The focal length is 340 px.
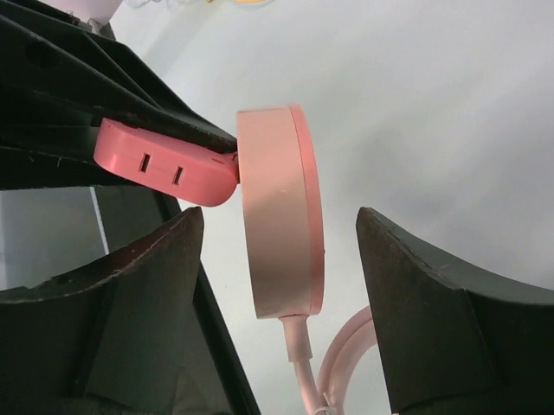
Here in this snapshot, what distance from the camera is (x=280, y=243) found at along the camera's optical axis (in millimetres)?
136

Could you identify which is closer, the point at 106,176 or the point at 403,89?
the point at 106,176

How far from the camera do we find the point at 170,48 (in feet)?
2.046

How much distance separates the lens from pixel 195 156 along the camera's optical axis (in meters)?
0.154

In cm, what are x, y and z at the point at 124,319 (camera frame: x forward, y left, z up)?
(8.6, 4.3, -3.3)

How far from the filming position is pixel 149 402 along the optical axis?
10.0 centimetres

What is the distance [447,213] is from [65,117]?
0.275 meters

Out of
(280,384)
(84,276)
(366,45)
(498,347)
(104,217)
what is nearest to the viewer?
(498,347)

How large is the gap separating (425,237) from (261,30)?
36.8cm

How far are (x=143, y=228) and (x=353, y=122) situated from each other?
1.081ft

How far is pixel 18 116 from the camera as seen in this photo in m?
0.135

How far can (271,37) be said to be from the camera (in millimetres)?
491

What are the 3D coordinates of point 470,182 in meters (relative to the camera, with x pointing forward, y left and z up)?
(0.297, -0.142, 0.003)

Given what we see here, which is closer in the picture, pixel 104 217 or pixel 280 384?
pixel 280 384

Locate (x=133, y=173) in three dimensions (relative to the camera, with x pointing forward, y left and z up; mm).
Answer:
(142, 66, 6)

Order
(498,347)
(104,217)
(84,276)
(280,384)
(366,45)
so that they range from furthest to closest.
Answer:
(104,217)
(366,45)
(280,384)
(84,276)
(498,347)

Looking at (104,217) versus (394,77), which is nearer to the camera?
(394,77)

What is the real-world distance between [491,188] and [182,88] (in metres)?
0.473

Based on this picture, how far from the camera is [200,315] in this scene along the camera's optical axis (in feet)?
1.343

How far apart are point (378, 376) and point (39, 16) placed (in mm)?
315

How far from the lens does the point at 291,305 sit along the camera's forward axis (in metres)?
0.146

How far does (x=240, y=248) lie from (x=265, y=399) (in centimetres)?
16.0

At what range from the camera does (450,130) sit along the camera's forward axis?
319 mm
